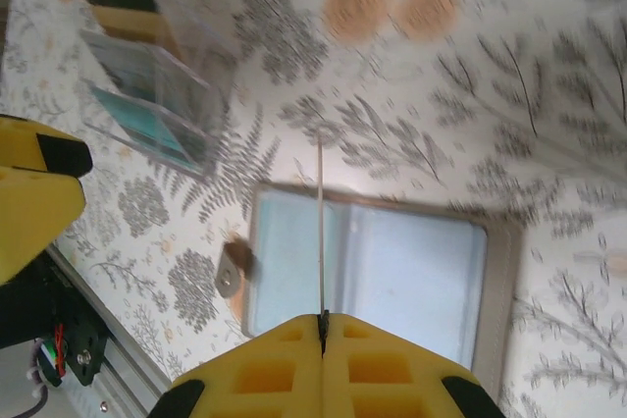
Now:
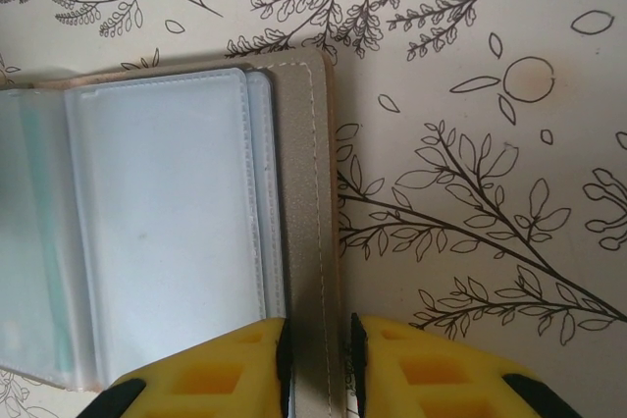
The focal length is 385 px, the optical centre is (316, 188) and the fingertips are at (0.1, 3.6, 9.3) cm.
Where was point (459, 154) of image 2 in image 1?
[574, 288]
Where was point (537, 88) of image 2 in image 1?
[621, 266]
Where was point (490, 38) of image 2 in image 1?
[599, 236]
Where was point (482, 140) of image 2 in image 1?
[588, 284]
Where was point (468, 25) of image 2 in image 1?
[588, 227]
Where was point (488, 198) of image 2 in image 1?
[587, 314]
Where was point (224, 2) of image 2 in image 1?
[449, 180]
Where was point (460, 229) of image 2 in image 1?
[569, 326]
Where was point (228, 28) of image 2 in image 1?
[449, 194]
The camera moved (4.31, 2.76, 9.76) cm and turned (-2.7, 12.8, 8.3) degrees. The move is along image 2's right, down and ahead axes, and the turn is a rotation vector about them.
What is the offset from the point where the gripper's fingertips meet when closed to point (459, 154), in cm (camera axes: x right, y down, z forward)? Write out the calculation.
In image 1: (574, 288)
Lens distortion: small
With the camera's turn undone = (574, 288) rotated by (2.7, -12.8, -8.3) degrees = (471, 231)
Shift in y = 231 - 154 = 77 px
Pixels from centre = 231 - 188 = 43 px
Depth = (focal length * move down - pixels from centre * move ahead) / shift = (385 * 2.76 - 43 * 9.76) / 77 = (1062.6 - 419.68) / 77 = 642.92 / 77 = 8.3 cm
Right of the camera = (x - centre x) * depth / focal length = (459 - 316) * 8.3 / 385 = 3.1 cm
Down from the camera = (y - centre y) * depth / focal length = (154 - 188) * 8.3 / 385 = -0.7 cm
From the fingertips = (right, down, depth) - fingertips = (3.1, -0.7, 8.3) - (0.1, 3.6, 9.3) = (3.0, -4.3, -1.0) cm
Is that point where the fingertips would close? no
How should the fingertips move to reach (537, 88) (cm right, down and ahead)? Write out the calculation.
In image 1: (621, 266)
Lens distortion: small
With the camera's turn undone = (621, 266) rotated by (2.7, -12.8, -8.3) degrees = (505, 205)
Shift in y = 205 - 88 = 117 px
Pixels from centre = 205 - 188 = 17 px
Depth = (focal length * move down - pixels from centre * move ahead) / shift = (385 * 2.76 - 17 * 9.76) / 117 = (1062.6 - 165.92) / 117 = 896.68 / 117 = 7.7 cm
Right of the camera = (x - centre x) * depth / focal length = (537 - 316) * 7.7 / 385 = 4.4 cm
Down from the camera = (y - centre y) * depth / focal length = (88 - 188) * 7.7 / 385 = -2.0 cm
From the fingertips = (right, down, depth) - fingertips = (4.4, -2.0, 7.7) - (0.1, 3.6, 9.3) = (4.3, -5.6, -1.6) cm
Is that point where the fingertips would close? no
